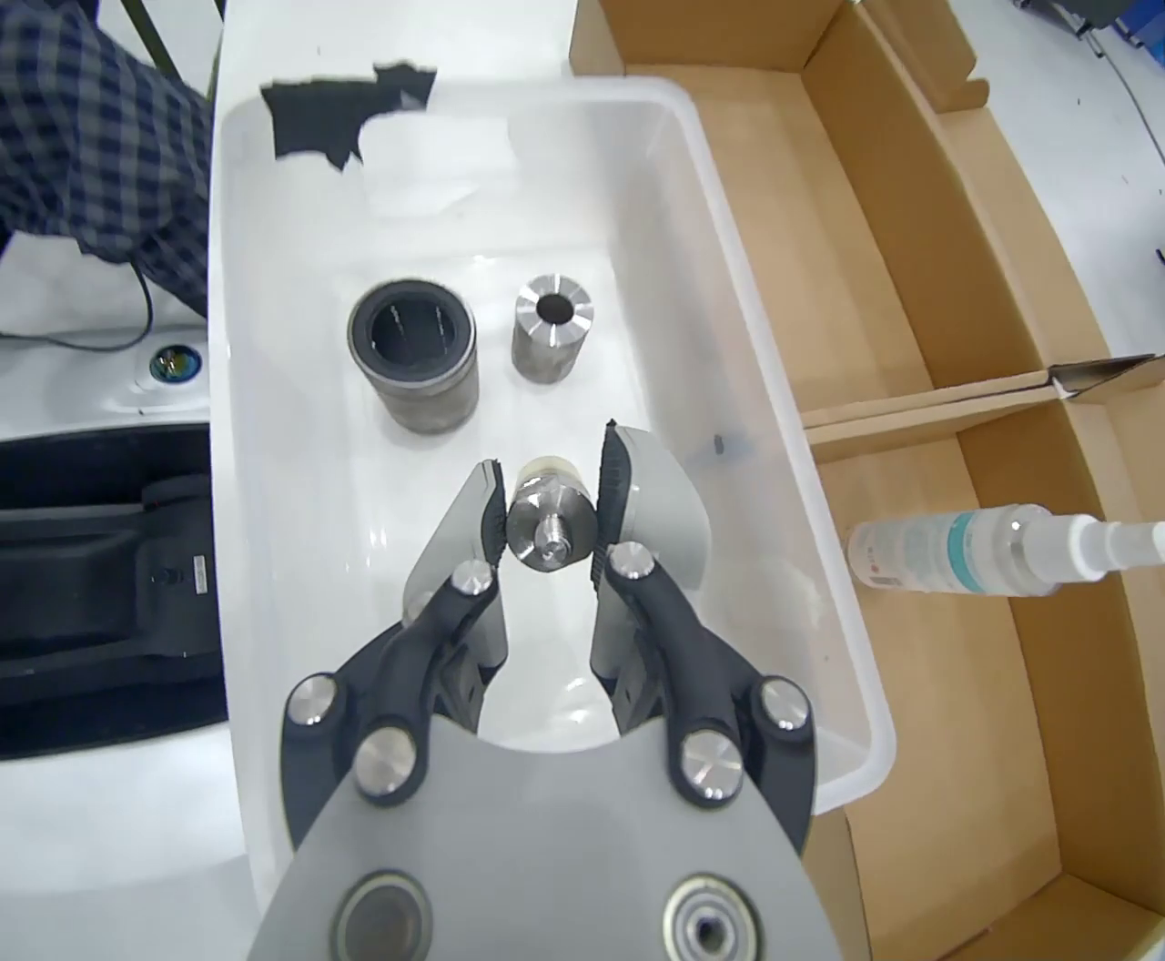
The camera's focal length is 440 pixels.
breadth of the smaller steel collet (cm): 3.5
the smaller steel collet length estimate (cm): 5.7
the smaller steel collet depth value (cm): 20.7
